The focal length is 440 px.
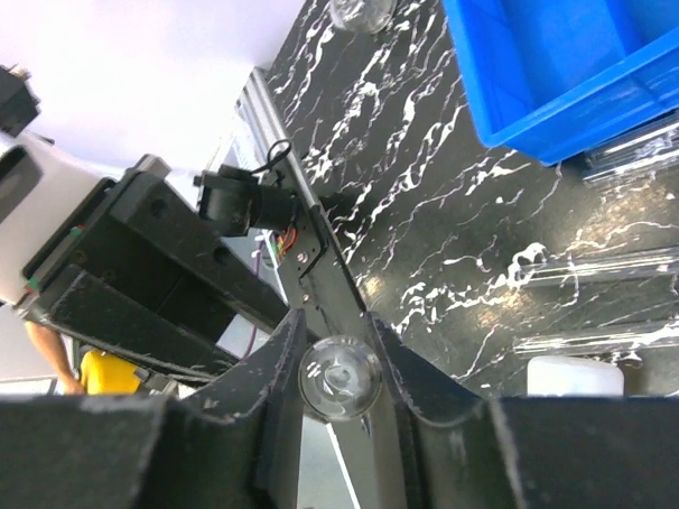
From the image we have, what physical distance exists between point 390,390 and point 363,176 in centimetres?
46.7

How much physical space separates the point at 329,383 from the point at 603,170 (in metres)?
0.304

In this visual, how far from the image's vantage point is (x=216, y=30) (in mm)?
700

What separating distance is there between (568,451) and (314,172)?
1.961 feet

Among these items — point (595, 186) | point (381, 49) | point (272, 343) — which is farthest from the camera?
point (381, 49)

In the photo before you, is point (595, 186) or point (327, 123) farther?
point (327, 123)

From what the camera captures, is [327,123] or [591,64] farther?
[327,123]

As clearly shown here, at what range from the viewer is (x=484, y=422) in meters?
0.039

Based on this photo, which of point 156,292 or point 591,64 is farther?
point 591,64

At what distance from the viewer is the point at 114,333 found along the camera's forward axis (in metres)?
0.163

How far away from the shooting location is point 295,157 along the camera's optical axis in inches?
25.80

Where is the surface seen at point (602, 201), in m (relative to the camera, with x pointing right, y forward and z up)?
(0.194, 0.321, 0.039)

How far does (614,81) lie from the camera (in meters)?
0.244

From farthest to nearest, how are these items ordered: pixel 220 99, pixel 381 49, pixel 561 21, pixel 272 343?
pixel 220 99 → pixel 381 49 → pixel 561 21 → pixel 272 343

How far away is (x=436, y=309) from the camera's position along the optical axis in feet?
1.413

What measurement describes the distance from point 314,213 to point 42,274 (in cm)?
45.0

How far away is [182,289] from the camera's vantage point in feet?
0.669

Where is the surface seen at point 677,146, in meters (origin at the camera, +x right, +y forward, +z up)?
(0.224, 0.287, 0.072)

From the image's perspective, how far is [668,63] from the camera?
237mm

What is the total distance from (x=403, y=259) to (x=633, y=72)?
27.1cm

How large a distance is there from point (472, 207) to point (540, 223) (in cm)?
6.9

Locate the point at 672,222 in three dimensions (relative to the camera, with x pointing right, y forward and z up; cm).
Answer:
(22.1, 28.6, 2.1)

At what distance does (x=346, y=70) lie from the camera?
1.887ft
